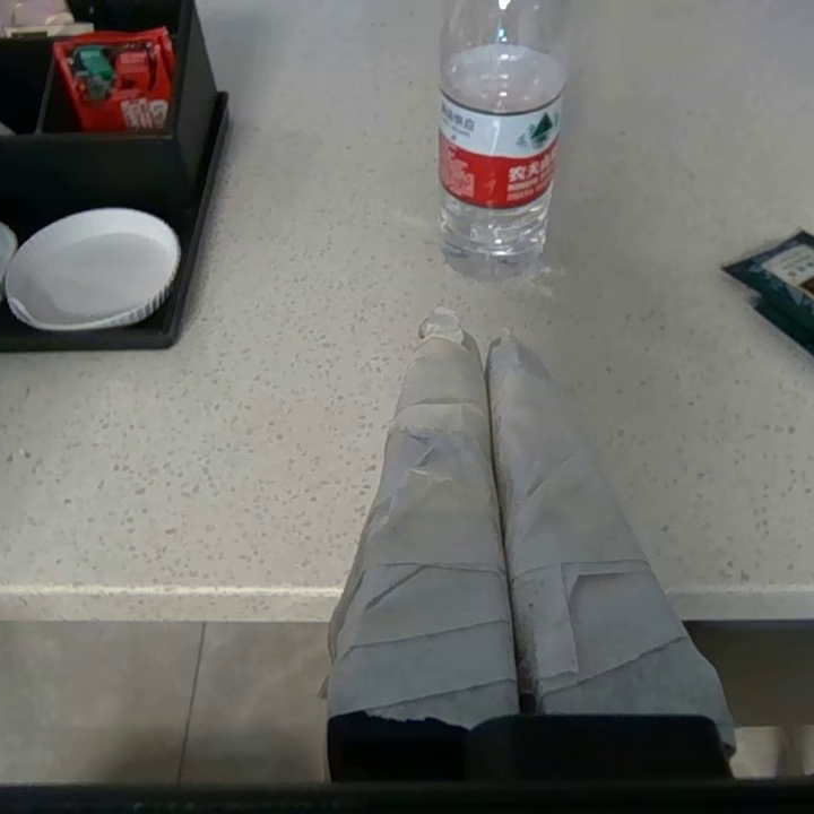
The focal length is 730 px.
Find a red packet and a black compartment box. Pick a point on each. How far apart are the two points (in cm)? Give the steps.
Red packet: at (117, 63), depth ≈ 46.5 cm
Black compartment box: at (32, 176), depth ≈ 45.1 cm
Difference across the image ≈ 9.0 cm
Depth difference = 46.5 − 45.1 = 1.4 cm
Total distance = √(difference across the image² + depth difference²) = √(9.0² + 1.4²) = 9.1 cm
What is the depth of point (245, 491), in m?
0.361
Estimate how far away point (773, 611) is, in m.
0.333
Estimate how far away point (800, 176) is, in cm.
49.6
